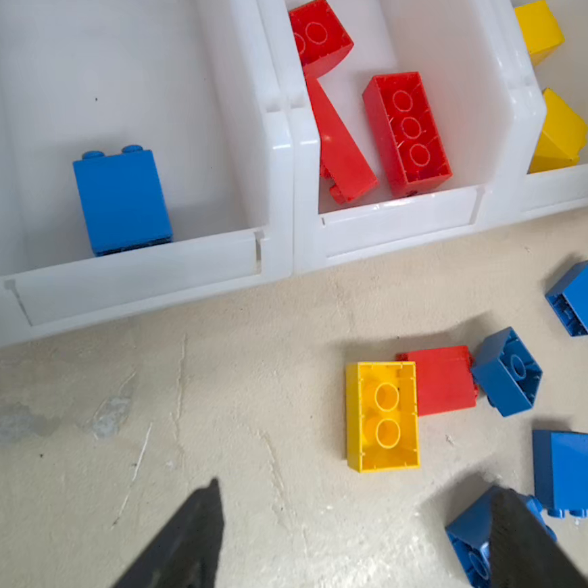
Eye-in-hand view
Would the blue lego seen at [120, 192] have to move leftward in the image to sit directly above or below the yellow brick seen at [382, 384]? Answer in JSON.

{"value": "no"}

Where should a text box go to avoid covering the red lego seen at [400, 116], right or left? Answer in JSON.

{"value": "left"}

